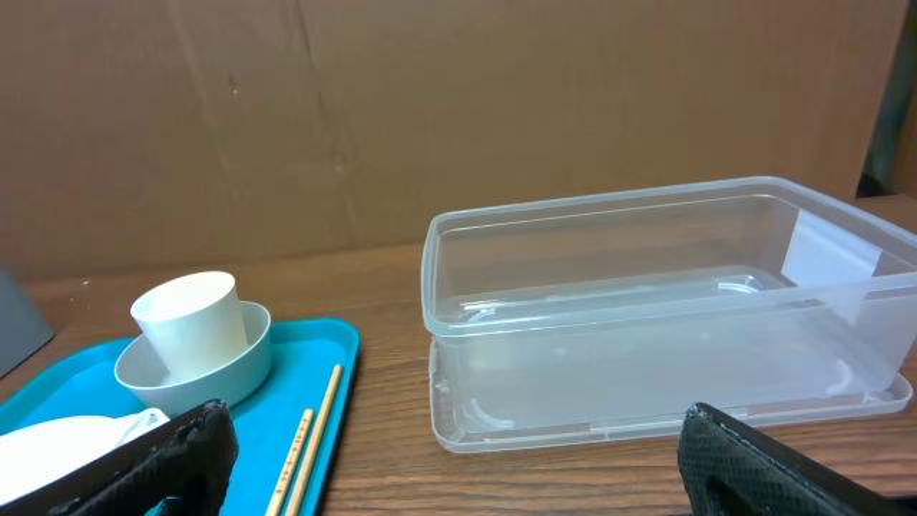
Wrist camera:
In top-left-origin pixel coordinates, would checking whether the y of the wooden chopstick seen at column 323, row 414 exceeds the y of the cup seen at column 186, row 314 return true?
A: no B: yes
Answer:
B
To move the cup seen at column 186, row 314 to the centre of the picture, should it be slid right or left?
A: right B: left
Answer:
A
